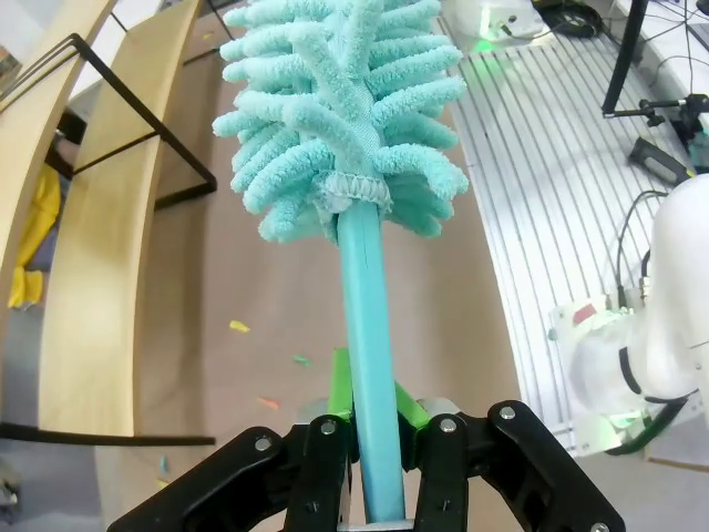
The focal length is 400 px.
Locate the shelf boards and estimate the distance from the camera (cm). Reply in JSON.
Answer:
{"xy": [111, 222], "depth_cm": 48.0}

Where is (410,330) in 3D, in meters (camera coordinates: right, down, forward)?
(0.060, 0.057, 0.489)

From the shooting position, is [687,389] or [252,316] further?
[252,316]

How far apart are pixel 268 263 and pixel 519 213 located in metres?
0.431

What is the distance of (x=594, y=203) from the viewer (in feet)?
2.060

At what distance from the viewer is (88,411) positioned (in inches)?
15.31

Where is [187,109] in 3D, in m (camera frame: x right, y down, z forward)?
(-0.374, -0.376, 0.750)

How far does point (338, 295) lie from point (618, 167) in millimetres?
582

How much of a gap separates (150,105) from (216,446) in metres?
0.517

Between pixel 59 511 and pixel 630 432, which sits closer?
pixel 630 432

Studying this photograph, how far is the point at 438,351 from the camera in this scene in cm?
47.2

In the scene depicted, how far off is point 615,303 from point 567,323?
0.294ft

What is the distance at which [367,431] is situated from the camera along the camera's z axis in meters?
0.106

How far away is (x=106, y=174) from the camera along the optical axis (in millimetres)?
521

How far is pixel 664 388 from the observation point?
31.4 centimetres

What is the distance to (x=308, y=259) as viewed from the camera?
1.803 feet

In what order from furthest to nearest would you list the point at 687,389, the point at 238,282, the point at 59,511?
the point at 59,511 → the point at 238,282 → the point at 687,389

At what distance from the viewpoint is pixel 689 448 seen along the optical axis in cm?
83.4
